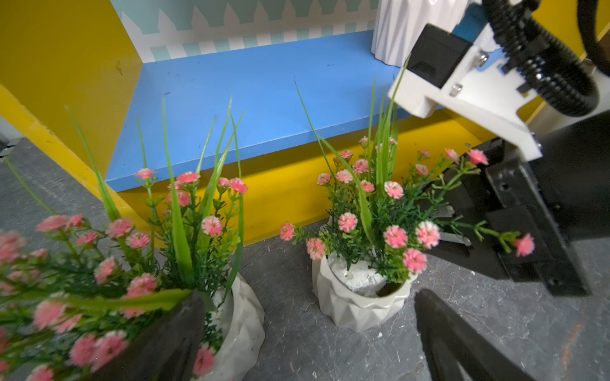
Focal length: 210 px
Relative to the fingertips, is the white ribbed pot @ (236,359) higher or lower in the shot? lower
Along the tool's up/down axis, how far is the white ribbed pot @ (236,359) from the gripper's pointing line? 0.095 m down
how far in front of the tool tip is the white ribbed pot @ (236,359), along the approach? 0.026 m
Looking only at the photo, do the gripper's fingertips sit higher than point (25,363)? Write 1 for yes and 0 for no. 1
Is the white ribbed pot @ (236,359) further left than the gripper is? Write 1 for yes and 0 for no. 1
